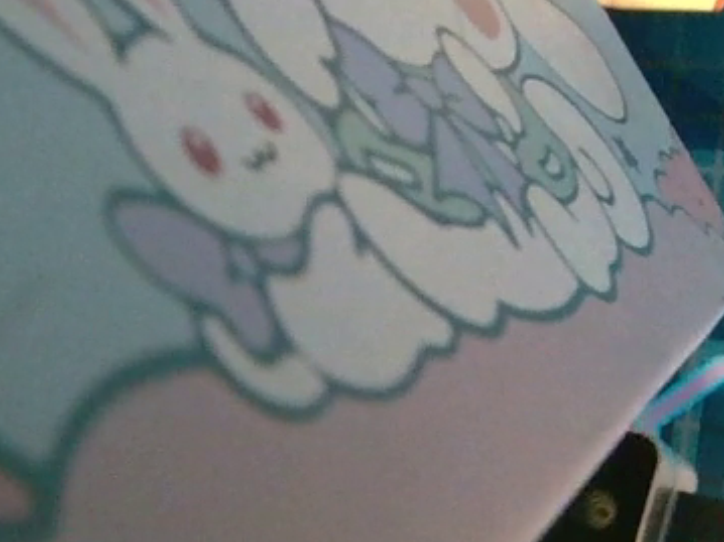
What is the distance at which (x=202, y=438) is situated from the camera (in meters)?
0.04

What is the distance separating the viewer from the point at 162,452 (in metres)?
0.04

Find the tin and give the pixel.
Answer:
(178, 254)

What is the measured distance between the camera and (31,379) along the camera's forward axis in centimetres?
3.9

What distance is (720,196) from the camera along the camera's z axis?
0.57 m
